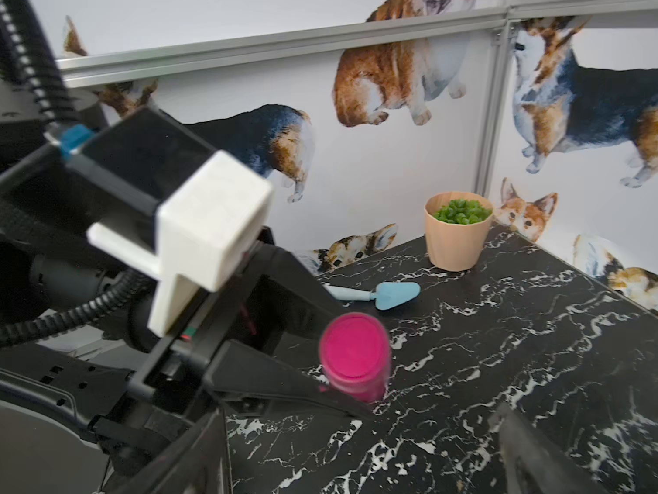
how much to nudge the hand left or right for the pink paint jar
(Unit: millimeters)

4 to the left

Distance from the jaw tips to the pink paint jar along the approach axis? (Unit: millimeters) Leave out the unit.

31

